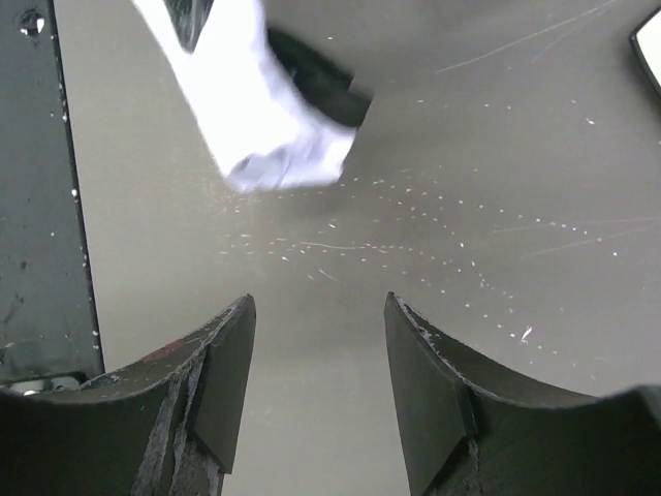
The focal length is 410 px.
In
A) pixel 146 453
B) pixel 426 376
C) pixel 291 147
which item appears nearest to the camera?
pixel 146 453

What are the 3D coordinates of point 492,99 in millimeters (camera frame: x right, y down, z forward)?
(117, -109, 290)

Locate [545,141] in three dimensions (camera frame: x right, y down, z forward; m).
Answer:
(0.157, -0.080, 0.292)

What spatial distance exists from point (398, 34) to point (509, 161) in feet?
0.40

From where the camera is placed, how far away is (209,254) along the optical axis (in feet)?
0.95

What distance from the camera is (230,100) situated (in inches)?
5.97

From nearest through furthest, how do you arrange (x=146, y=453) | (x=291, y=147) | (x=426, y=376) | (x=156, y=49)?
(x=146, y=453) → (x=426, y=376) → (x=291, y=147) → (x=156, y=49)

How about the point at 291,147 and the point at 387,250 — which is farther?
the point at 387,250

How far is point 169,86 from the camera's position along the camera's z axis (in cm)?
28.6

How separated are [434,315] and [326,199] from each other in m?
0.12

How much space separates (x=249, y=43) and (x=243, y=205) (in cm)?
14.5

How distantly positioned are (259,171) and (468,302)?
0.647 feet

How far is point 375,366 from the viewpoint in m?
0.30

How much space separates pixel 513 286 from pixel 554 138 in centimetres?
11.1

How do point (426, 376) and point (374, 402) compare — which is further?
point (374, 402)

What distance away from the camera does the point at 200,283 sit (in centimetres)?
29.1

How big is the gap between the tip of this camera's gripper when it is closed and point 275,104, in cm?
8.0

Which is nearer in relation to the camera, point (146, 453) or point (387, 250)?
point (146, 453)

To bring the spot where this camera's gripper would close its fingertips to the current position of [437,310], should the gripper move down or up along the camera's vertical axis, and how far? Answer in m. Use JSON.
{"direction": "down", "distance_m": 0.023}

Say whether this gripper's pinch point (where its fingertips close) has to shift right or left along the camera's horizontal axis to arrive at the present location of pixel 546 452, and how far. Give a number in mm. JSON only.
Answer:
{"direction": "right", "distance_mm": 30}

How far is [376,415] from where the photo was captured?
11.69 inches

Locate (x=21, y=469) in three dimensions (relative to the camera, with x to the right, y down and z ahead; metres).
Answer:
(-0.030, 0.021, 0.039)

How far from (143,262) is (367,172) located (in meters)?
0.17

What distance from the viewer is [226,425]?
0.343 ft

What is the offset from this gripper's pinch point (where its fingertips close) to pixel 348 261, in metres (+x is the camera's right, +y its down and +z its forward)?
(0.017, -0.013, 0.144)

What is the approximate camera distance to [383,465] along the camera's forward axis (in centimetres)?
29.8

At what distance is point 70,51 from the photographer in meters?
0.28
